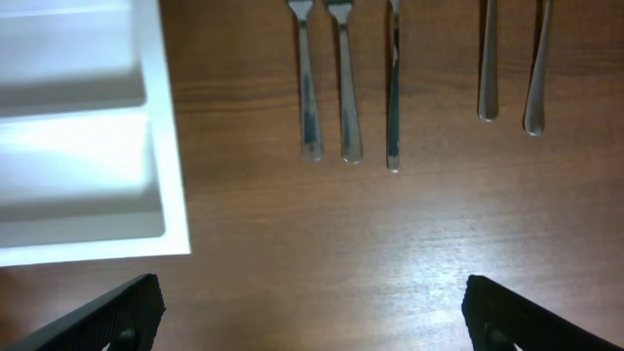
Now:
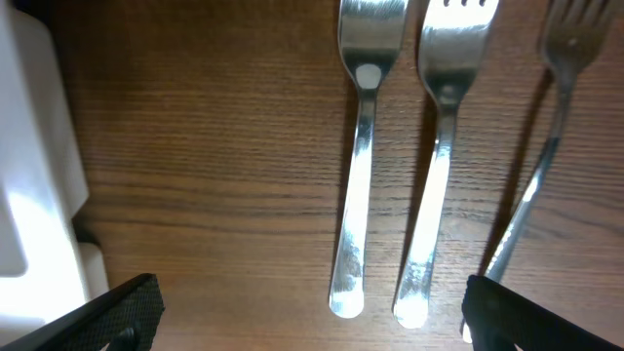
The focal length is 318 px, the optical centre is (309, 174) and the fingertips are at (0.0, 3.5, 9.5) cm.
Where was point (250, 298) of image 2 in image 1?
[255, 158]
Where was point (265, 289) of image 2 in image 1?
[264, 149]
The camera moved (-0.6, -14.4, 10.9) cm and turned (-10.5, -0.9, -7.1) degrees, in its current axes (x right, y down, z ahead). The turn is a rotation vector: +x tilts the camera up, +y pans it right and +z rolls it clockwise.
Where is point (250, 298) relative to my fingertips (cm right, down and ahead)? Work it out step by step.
Same point in image 1: (255, 158)
Lens distortion: small
Corrected for the turn = (255, 158) rotated by (10.5, 0.9, 7.1) degrees = (265, 92)
Disparity in y = 92 - 298 = -206 px
Pixels from centre = 92 - 174 = -82 px
Depth = (focal length · move down - pixels from centre · move ahead) / disparity = (318 · (-14.4) - (-82) · 10.9) / (-206) = (-4579.2 - (-893.8)) / (-206) = -3685.4 / (-206) = 17.9 cm
Right of the camera = (x - centre x) · depth / focal length = (250 - 309) · 17.9 / 318 = -3.3 cm
Down from the camera = (y - centre y) · depth / focal length = (298 - 174) · 17.9 / 318 = 7.0 cm
From the fingertips = (right, down, depth) - fingertips = (-3.3, 7.0, 17.9) - (0.0, 3.5, 9.5) = (-3.3, 3.5, 8.4) cm
Would the fingertips close on that exact spot? no
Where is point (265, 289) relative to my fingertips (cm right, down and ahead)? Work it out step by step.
Same point in image 1: (264, 149)
Lens distortion: small
Corrected for the turn = (264, 149) rotated by (10.5, 0.9, 7.1) degrees = (275, 84)
Disparity in y = 84 - 289 = -205 px
Pixels from centre = 84 - 174 = -90 px
Depth = (focal length · move down - pixels from centre · move ahead) / disparity = (318 · (-14.4) - (-90) · 10.9) / (-205) = (-4579.2 - (-981)) / (-205) = -3598.2 / (-205) = 17.6 cm
Right of the camera = (x - centre x) · depth / focal length = (265 - 309) · 17.6 / 318 = -2.4 cm
Down from the camera = (y - centre y) · depth / focal length = (289 - 174) · 17.6 / 318 = 6.4 cm
From the fingertips = (right, down, depth) - fingertips = (-2.4, 6.4, 17.6) - (0.0, 3.5, 9.5) = (-2.4, 2.9, 8.1) cm
Would the fingertips close on that exact spot? no
